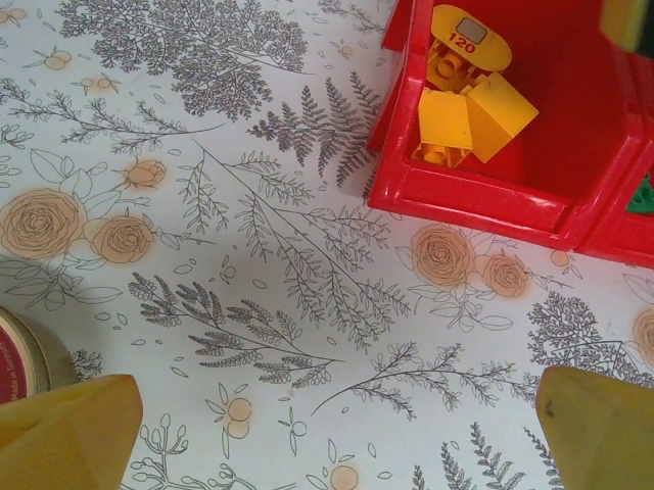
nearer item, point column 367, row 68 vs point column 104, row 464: Point column 104, row 464
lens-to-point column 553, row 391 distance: 9 centimetres
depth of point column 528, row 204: 21 centimetres
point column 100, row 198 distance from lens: 21 centimetres
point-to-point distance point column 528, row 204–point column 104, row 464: 21 centimetres
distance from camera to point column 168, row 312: 20 centimetres
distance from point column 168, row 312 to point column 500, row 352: 18 centimetres
